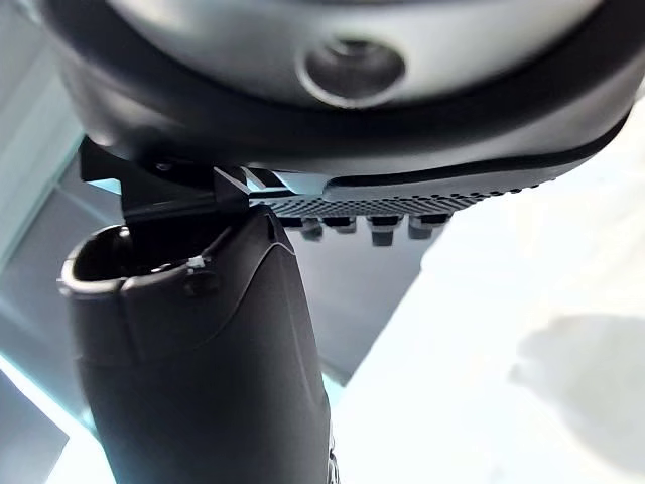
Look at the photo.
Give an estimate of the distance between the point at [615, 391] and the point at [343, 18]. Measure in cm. 28.2 cm
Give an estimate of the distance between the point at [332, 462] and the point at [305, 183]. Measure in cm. 10.2 cm
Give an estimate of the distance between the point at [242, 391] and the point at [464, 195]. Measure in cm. 6.8 cm
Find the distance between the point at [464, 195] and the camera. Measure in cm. 7.7 cm
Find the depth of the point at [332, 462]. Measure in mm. 111 mm
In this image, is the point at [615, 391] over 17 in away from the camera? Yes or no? no
